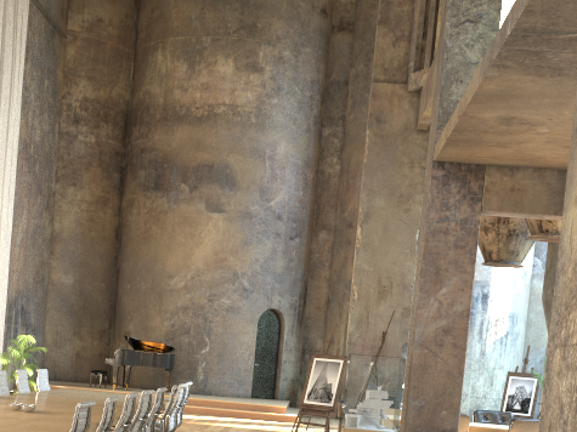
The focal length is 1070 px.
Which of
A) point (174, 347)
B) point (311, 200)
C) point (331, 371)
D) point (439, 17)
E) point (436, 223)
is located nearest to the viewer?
point (436, 223)

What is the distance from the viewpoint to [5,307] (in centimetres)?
2258

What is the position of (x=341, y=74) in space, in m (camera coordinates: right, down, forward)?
(1.33, -3.53, 28.86)

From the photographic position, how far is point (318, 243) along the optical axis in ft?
92.9

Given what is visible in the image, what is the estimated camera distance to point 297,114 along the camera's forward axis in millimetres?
27580

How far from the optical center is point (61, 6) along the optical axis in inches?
1054

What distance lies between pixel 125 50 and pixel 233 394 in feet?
30.8

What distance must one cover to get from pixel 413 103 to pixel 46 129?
9827mm

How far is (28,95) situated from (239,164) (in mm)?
5394

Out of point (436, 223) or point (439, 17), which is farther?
point (439, 17)

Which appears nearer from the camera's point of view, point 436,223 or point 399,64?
point 436,223

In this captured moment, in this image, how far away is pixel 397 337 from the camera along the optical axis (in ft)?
64.2

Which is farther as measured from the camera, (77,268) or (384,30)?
(77,268)

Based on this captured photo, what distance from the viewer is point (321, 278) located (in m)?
28.2

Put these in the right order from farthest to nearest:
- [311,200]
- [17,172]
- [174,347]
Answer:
[311,200], [174,347], [17,172]

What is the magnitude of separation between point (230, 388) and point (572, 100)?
17.5m

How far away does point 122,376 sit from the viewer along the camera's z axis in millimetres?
24871

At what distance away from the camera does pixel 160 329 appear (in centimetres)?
2634

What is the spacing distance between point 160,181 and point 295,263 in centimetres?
396

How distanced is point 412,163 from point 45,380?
889 centimetres

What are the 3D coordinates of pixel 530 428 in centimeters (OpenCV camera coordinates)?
(330, 288, 1458)

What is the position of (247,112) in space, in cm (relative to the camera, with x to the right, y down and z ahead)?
(-103, -246, 2690)

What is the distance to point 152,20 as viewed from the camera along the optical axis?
28.0m
